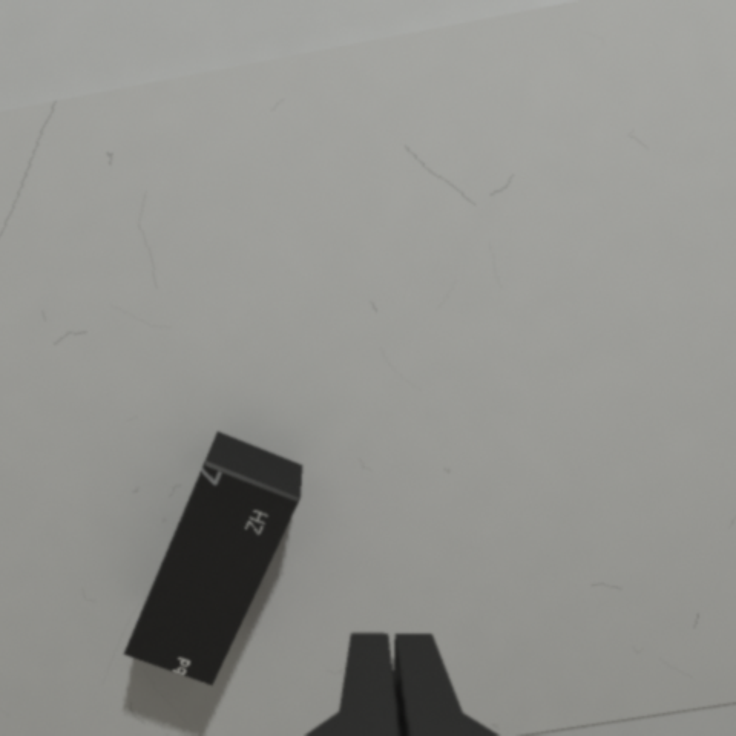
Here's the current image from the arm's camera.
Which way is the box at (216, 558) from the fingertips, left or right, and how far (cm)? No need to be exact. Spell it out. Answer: left: four centimetres
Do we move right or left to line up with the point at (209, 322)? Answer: left
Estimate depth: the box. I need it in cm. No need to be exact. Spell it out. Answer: nineteen centimetres
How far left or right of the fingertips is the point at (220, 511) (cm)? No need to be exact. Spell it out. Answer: left: four centimetres
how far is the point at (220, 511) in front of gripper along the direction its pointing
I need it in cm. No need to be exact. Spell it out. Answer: seven centimetres
